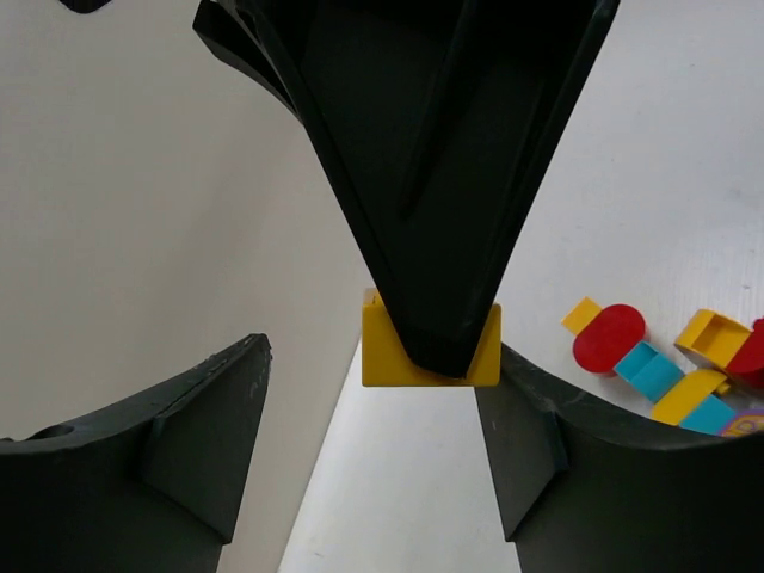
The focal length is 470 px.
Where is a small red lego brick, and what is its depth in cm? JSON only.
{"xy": [616, 328], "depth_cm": 37.2}
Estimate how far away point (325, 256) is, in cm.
65.0
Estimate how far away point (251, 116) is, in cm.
58.0
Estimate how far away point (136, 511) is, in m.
0.069
